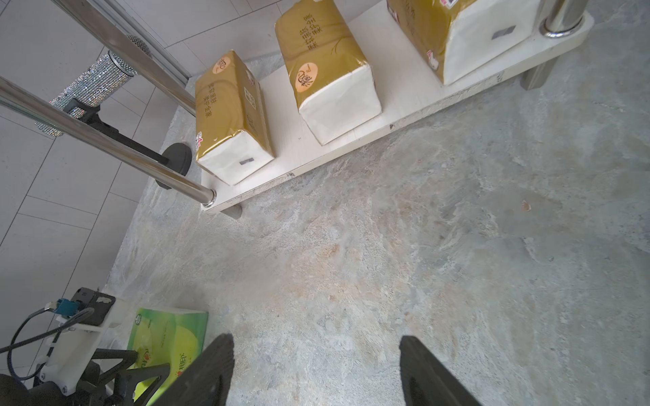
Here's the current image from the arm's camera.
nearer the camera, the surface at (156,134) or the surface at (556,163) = surface at (556,163)
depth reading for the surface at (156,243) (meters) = 0.528
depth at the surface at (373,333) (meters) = 0.275
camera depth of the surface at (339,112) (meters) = 0.258
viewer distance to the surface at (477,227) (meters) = 0.261
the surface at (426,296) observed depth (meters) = 0.262
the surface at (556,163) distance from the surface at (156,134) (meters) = 0.887
